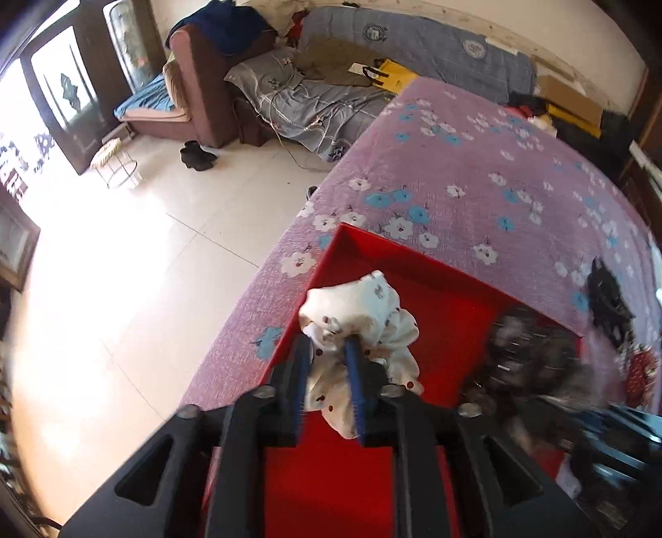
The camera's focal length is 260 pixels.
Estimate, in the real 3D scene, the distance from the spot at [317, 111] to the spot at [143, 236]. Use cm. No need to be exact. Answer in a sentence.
In the real scene, the spot at [317, 111] and the spot at [143, 236] are separated by 117 cm, point to point.
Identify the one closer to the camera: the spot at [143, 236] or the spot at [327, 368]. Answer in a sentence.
From the camera's viewpoint, the closer of the spot at [143, 236] and the spot at [327, 368] is the spot at [327, 368].
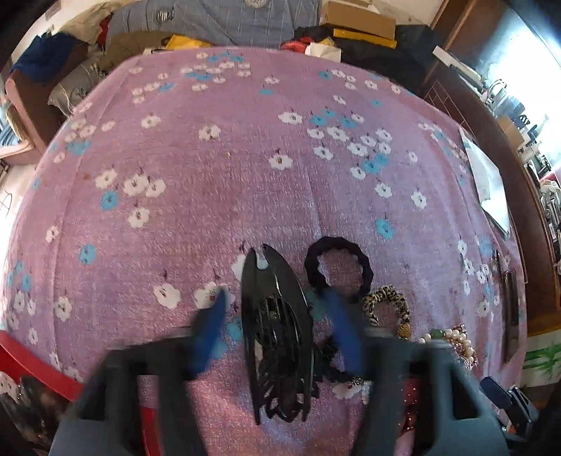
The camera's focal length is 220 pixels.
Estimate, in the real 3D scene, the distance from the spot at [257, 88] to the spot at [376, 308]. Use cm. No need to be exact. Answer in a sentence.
In the real scene, the spot at [257, 88] and the spot at [376, 308] are separated by 28 cm, point to point.
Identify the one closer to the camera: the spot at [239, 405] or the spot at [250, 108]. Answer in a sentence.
From the camera's viewpoint, the closer of the spot at [239, 405] and the spot at [250, 108] is the spot at [239, 405].
